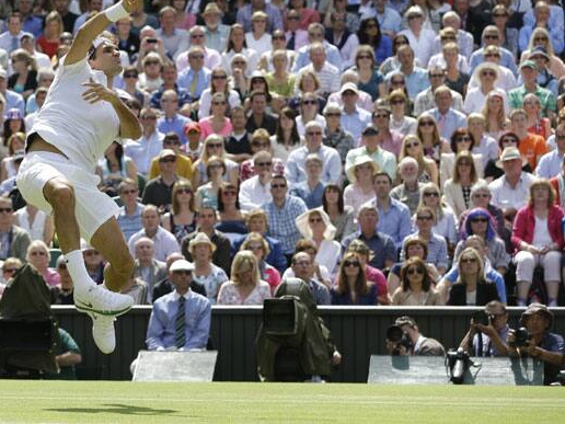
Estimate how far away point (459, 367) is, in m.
11.97
